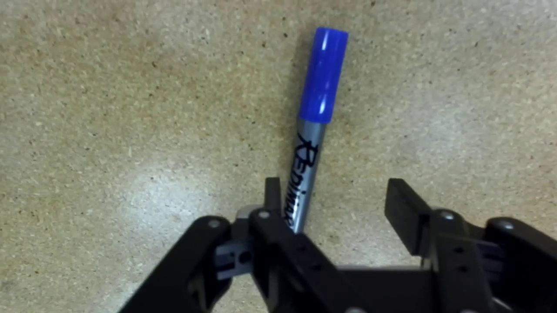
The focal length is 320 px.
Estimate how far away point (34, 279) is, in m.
0.218
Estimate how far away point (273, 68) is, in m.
0.176
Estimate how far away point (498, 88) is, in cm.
18.3
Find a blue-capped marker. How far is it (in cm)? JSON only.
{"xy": [331, 38], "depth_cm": 15.7}
